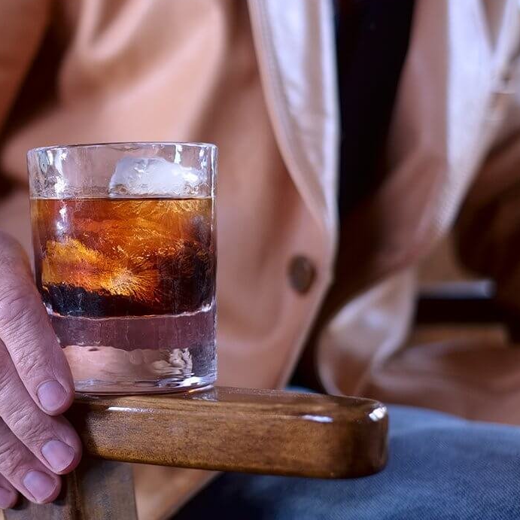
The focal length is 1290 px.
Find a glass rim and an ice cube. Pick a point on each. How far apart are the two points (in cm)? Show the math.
Glass rim: at (123, 143), depth ≈ 47.4 cm
Ice cube: at (153, 178), depth ≈ 48.7 cm
Difference in the image plane ≈ 1.7 cm
Depth difference = 48.7 - 47.4 = 1.3 cm
Total distance = √(difference in the image plane² + depth difference²) = √(1.7² + 1.3²) = 2.1 cm
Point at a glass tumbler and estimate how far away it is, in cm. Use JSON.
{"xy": [128, 261], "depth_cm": 48.6}
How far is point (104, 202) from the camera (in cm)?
48.7
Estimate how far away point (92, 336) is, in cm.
49.3
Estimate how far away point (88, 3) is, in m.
0.751
